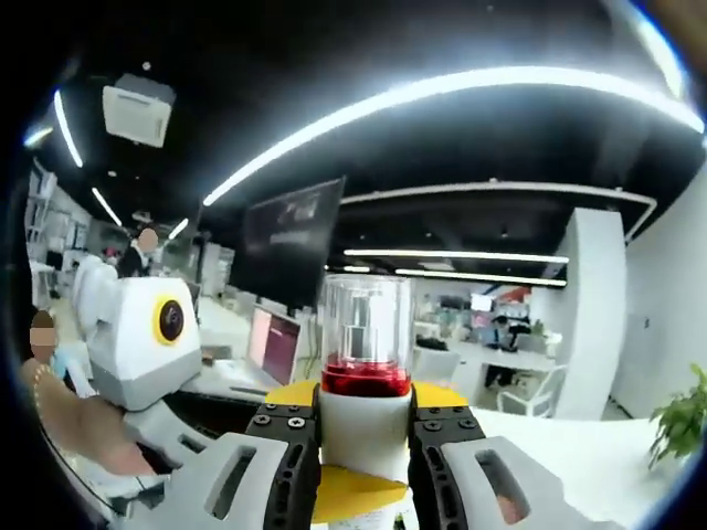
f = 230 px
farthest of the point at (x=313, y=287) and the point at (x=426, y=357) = the point at (x=426, y=357)
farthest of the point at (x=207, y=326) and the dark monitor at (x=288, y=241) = the point at (x=207, y=326)
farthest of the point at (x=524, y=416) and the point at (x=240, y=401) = the point at (x=524, y=416)
